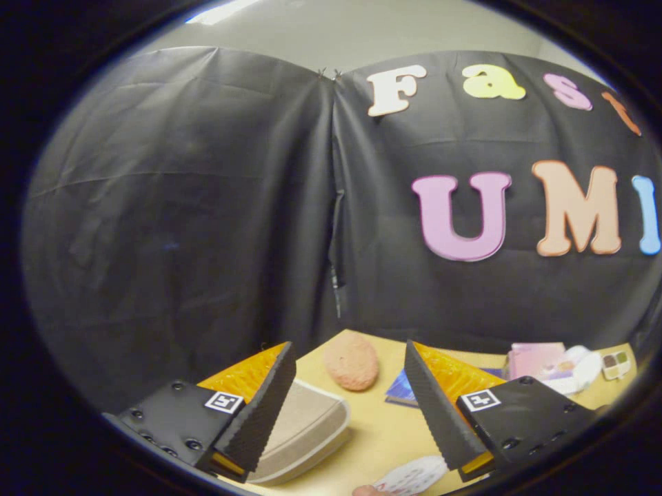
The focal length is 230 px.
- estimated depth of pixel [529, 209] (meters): 0.477
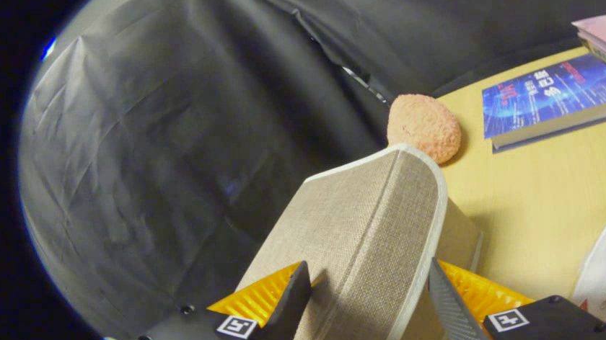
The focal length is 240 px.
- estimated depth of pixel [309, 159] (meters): 0.697
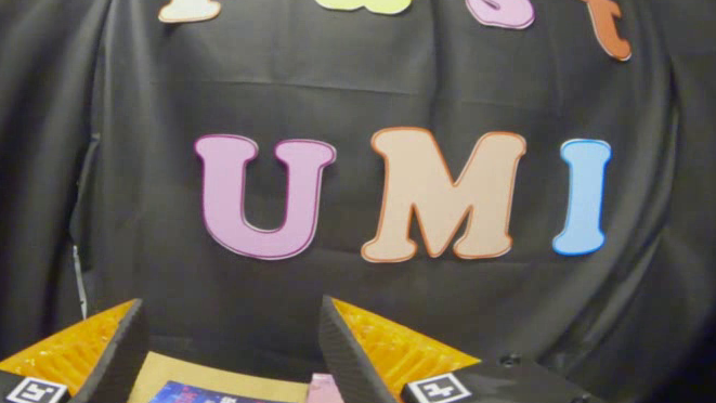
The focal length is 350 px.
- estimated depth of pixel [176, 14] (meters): 0.784
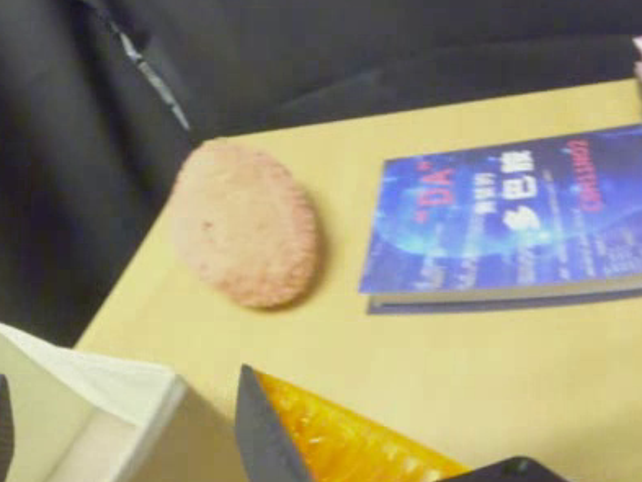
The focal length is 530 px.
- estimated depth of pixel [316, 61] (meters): 0.712
